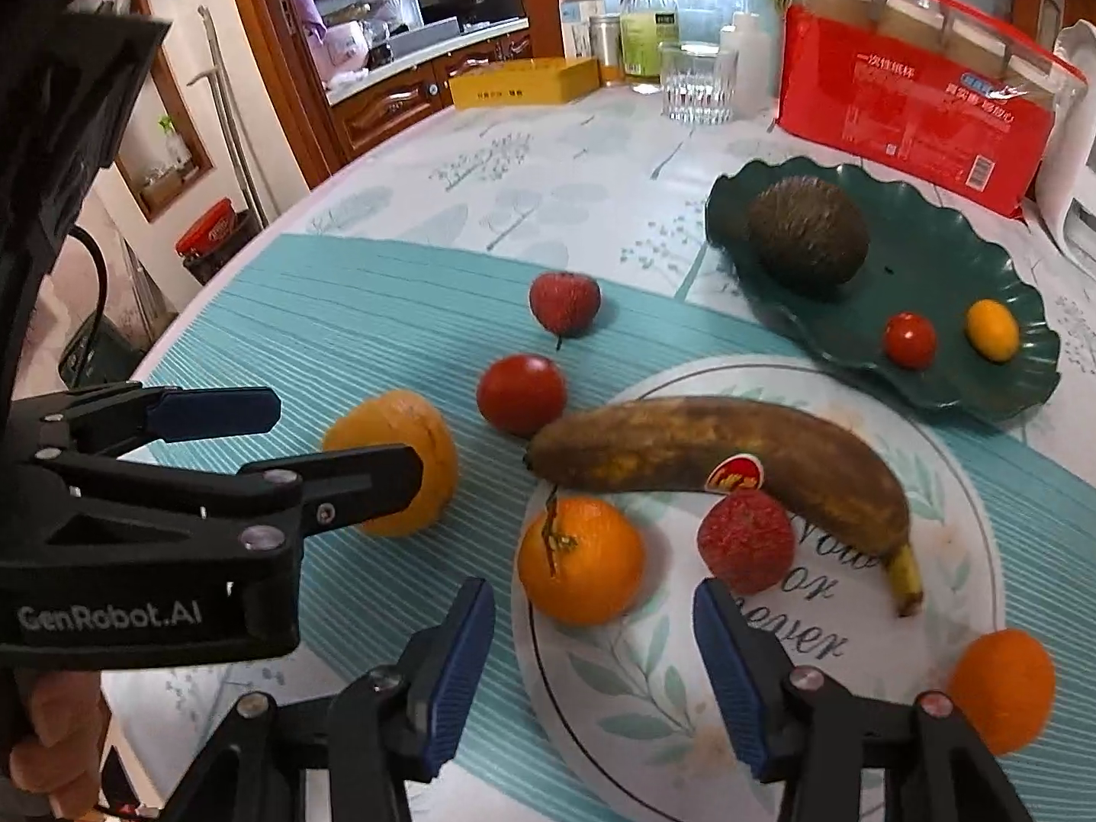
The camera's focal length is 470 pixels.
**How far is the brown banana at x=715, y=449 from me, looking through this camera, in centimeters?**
~15.1 centimeters

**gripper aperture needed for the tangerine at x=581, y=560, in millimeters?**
~39 millimeters

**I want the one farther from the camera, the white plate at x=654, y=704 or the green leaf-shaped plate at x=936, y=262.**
the green leaf-shaped plate

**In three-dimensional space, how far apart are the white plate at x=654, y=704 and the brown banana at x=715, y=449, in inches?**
~3.4 inches

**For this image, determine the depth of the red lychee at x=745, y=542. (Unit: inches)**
~5.4 inches

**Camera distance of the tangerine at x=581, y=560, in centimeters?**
~13.2 centimeters

